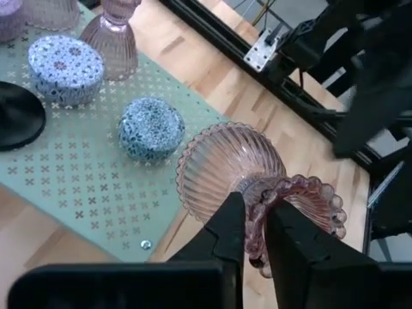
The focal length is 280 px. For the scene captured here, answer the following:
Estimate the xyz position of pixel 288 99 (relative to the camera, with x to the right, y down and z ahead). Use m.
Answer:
(0.196, -0.132, 0.651)

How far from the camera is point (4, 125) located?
0.240 meters

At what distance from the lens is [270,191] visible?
109 mm

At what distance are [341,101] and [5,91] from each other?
830mm

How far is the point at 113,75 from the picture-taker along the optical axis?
31.6 cm

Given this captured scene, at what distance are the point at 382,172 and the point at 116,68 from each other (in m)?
0.640

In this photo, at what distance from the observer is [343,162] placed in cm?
65.5

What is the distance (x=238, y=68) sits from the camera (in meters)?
0.642

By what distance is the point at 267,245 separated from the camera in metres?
0.091

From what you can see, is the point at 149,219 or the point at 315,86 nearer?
the point at 149,219

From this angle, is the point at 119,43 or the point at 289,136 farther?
the point at 289,136

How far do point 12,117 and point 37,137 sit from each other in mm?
25

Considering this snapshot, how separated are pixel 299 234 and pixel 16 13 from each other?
0.316m

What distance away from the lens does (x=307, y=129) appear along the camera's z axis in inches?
25.78

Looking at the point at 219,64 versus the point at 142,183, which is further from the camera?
the point at 219,64

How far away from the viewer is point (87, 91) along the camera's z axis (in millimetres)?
267

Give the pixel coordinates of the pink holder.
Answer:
(231, 167)

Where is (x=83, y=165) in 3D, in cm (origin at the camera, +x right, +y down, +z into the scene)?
(-11.3, 1.0, 26.5)
